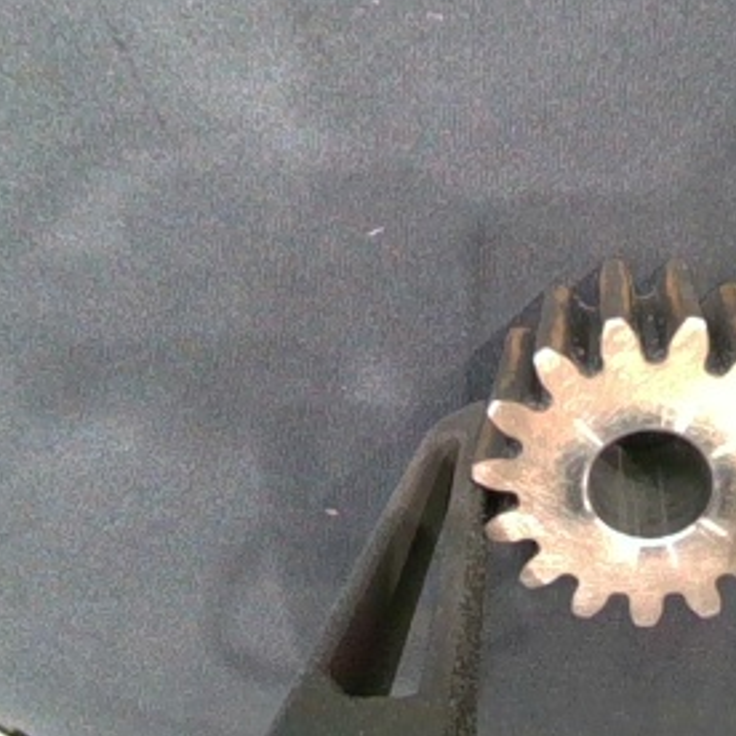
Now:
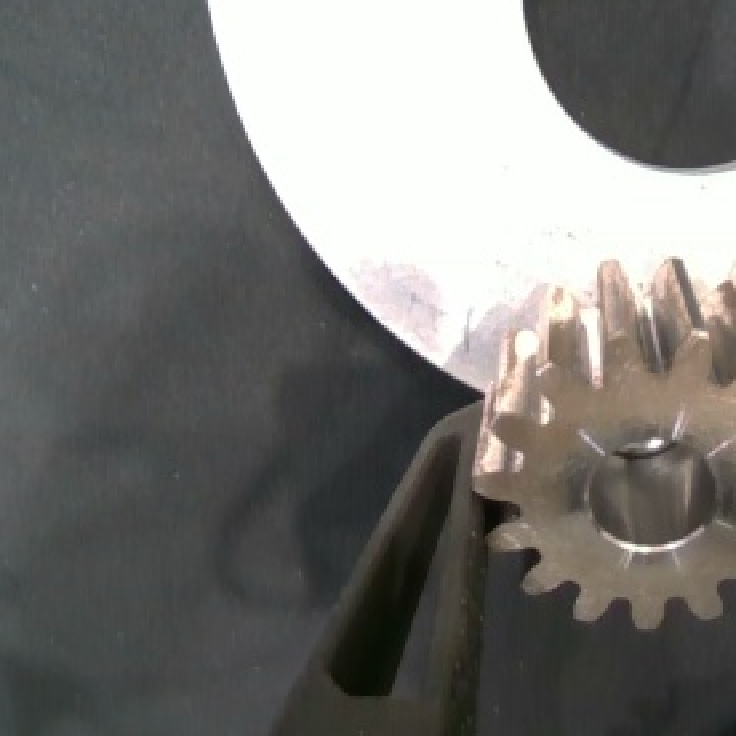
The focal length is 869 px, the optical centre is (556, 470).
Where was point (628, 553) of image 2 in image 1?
moved
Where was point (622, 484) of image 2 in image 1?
moved
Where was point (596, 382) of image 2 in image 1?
moved
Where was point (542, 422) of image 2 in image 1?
moved
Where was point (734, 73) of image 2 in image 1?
out of view
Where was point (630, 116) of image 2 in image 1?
out of view
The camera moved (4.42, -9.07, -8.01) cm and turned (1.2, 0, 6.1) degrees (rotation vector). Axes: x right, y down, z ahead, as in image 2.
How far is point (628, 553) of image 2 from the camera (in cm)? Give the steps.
Same point in image 1: it moved, so can't triangulate
Depth by eye ~ 10.2 cm
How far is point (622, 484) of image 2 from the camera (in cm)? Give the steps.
Same point in image 1: it moved, so can't triangulate
Depth by eye ~ 10.4 cm
